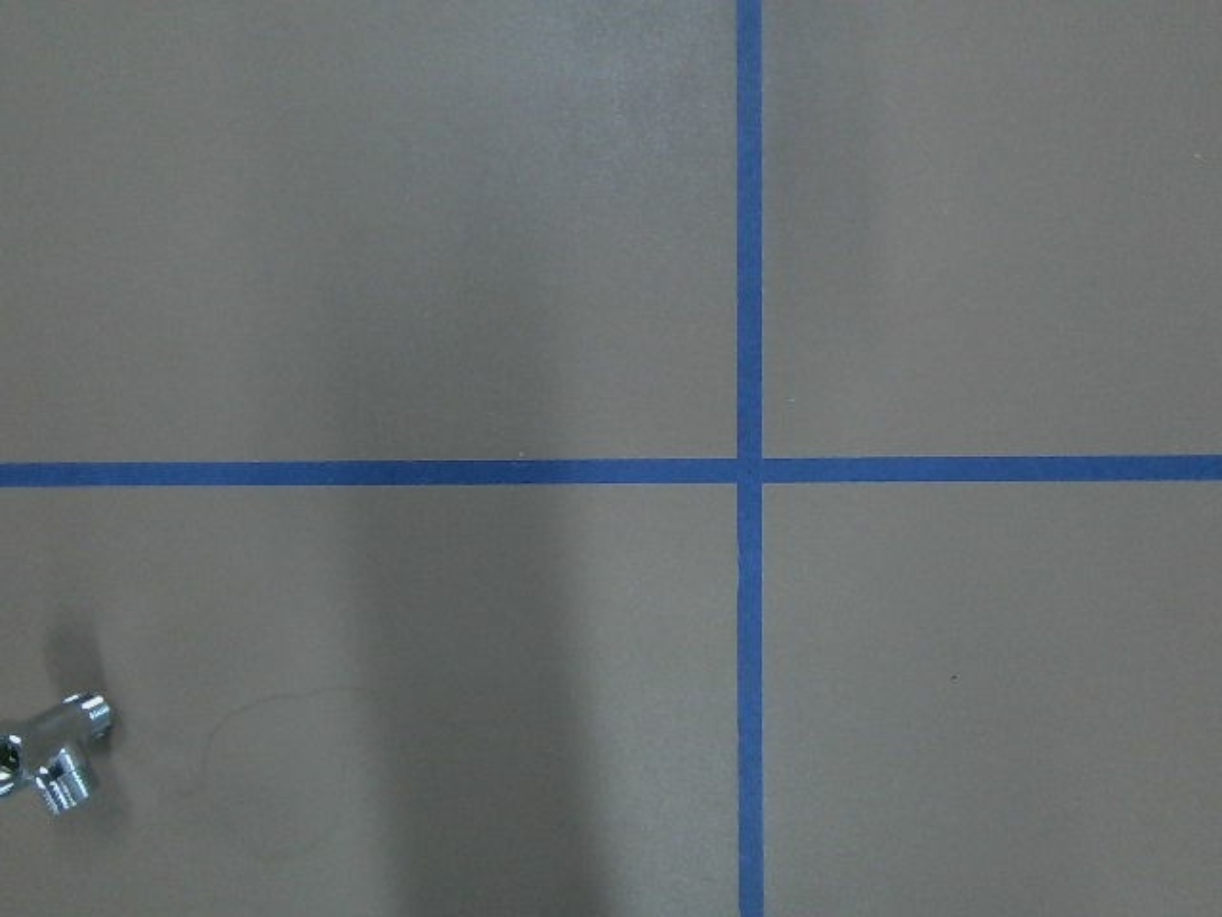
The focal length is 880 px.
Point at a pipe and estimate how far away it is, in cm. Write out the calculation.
Pixel: (46, 755)
Edge pixels: (58, 702), (58, 814)
Size in the image = 814 − 702 = 112 px
Physical size ≈ 4.3 cm
Depth = focal length × physical size / size in the image = 880 × 4.3 / 112 = 33.8 cm
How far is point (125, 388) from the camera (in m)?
0.367
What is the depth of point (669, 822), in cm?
36.3
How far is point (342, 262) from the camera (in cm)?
36.2
